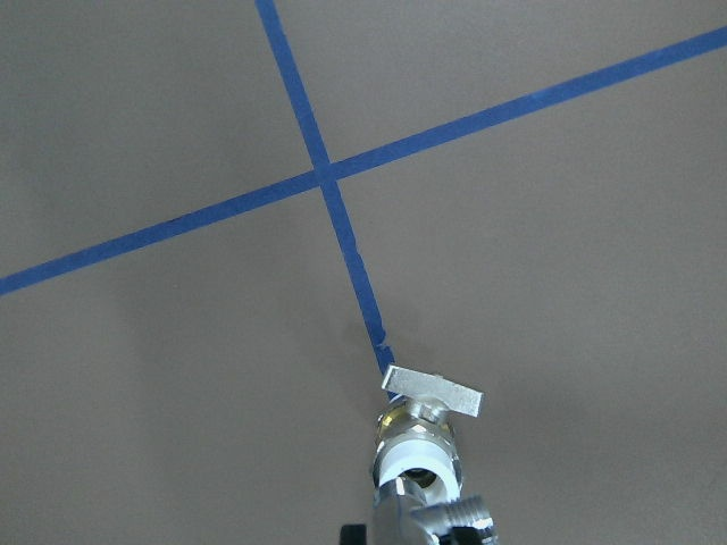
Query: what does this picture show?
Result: a shiny metal fitting with a flat handle and a white ring sits near the gripper on a plain grey surface marked with two crossing blue lines.
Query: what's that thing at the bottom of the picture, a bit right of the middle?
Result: it's a shiny metal fitting that looks like a valve, with a flat handle and a white ring.
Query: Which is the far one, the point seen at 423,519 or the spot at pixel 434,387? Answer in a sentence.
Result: It would be the spot at pixel 434,387.
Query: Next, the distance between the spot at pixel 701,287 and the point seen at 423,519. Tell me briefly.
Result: 22.3 centimeters or so.
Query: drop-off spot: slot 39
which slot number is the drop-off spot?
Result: it's slot 39.
